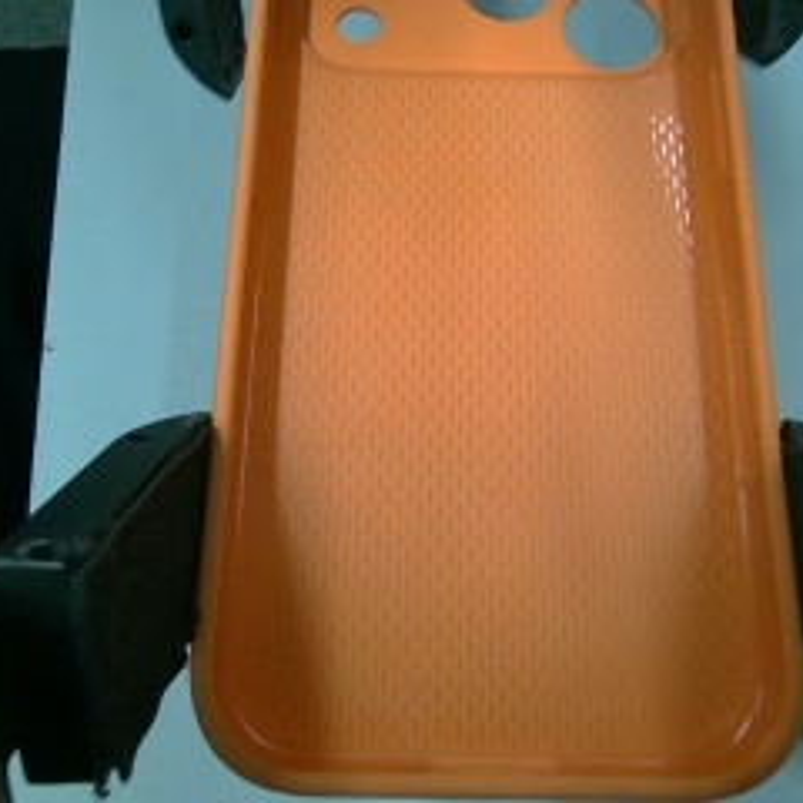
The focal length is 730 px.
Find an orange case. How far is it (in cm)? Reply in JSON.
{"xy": [500, 603], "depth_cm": 8.7}
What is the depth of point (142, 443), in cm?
8.0
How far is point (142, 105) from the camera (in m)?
0.218
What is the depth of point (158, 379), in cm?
19.4
